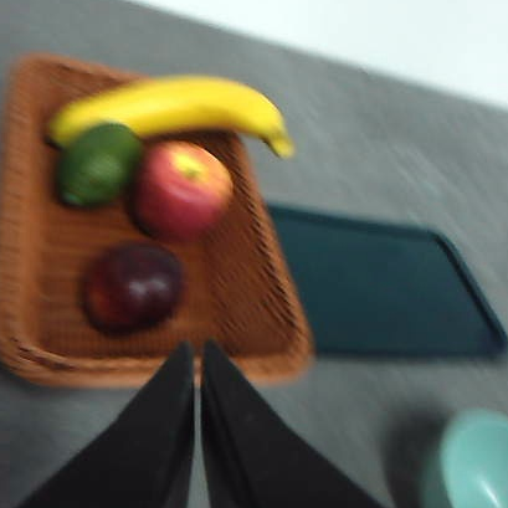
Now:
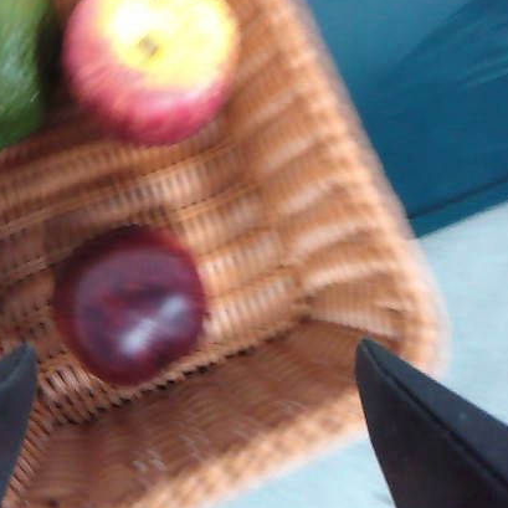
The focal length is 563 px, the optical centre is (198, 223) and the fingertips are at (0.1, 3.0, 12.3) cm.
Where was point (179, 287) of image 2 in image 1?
[169, 274]
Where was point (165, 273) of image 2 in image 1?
[163, 263]
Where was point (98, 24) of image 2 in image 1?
[169, 157]
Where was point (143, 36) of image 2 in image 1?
[189, 169]
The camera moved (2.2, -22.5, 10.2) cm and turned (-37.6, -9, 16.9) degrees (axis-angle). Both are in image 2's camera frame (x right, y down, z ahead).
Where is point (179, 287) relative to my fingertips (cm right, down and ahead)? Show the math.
Same point in image 1: (169, 274)
Lens distortion: small
Corrected for the turn = (169, 274) rotated by (37.6, 9, -16.9) degrees = (219, -137)
Parallax in y = -137 - 287 = -424 px
Pixels from centre = -137 - 223 = -360 px
Depth = (focal length * move down - pixels from centre * move ahead) / parallax = (563 * (-22.5) - (-360) * 10.2) / (-424) = (-12667.5 - (-3672)) / (-424) = -8995.5 / (-424) = 21.2 cm
Right of the camera = (x - centre x) * depth / focal length = (179 - 198) * 21.2 / 563 = -0.7 cm
Down from the camera = (y - centre y) * depth / focal length = (287 - 223) * 21.2 / 563 = 2.4 cm
Offset = (right, down, depth) - fingertips = (-0.7, 2.4, 21.2) - (0.1, 3.0, 12.3) = (-0.8, -0.6, 8.9) cm
Would closing now pinch that exact spot? no
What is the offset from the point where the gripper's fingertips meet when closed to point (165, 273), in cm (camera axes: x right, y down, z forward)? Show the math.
Same point in image 1: (163, 263)
Lens distortion: small
Corrected for the turn = (163, 263) rotated by (37.6, 9, -16.9) degrees = (208, -149)
Parallax in y = -149 - 273 = -422 px
Pixels from centre = -149 - 223 = -372 px
Depth = (focal length * move down - pixels from centre * move ahead) / parallax = (563 * (-22.5) - (-372) * 10.2) / (-422) = (-12667.5 - (-3794.4)) / (-422) = -8873.1 / (-422) = 21.0 cm
Right of the camera = (x - centre x) * depth / focal length = (165 - 198) * 21.0 / 563 = -1.2 cm
Down from the camera = (y - centre y) * depth / focal length = (273 - 223) * 21.0 / 563 = 1.9 cm
Offset = (right, down, depth) - fingertips = (-1.2, 1.9, 21.0) - (0.1, 3.0, 12.3) = (-1.3, -1.1, 8.7) cm
Would closing now pinch that exact spot? no
